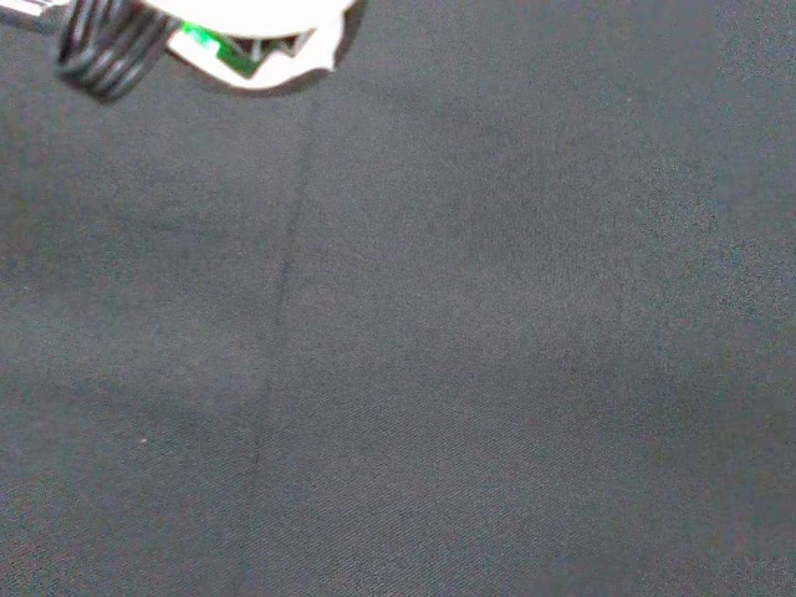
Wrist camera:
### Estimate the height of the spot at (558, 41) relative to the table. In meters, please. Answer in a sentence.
Relative to the table, the height of the spot at (558, 41) is 0.000 m.

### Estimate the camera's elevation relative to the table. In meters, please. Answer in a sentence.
The camera is 0.223 m above the table.

